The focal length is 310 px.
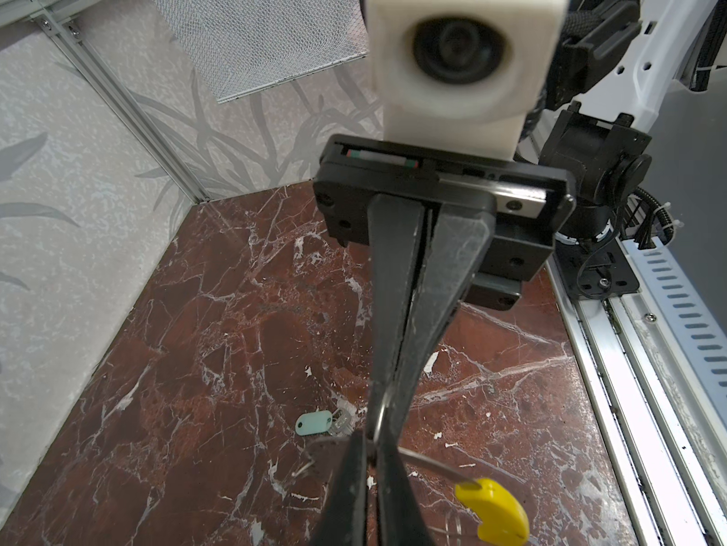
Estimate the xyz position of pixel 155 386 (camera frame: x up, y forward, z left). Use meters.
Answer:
(-0.159, 0.465, 0.309)

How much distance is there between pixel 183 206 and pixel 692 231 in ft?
3.083

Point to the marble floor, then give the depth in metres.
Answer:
(201, 360), 0.469 metres

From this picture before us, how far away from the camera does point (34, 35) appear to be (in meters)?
0.531

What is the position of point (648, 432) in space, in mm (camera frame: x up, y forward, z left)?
(-133, 266, -256)

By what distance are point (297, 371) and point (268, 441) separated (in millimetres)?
80

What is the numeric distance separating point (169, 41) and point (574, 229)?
2.398 feet

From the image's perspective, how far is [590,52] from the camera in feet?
0.535

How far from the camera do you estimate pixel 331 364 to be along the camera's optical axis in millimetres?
399

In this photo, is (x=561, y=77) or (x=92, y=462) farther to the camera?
(x=92, y=462)

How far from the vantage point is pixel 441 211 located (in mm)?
112

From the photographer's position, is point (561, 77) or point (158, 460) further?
point (158, 460)

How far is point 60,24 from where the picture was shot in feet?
1.768

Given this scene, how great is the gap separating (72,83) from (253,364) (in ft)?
1.979

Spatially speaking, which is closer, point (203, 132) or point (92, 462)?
point (92, 462)

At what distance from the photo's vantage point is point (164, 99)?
25.55 inches

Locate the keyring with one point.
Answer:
(433, 465)

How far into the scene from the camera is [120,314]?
0.592 m

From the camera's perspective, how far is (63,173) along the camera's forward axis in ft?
1.813
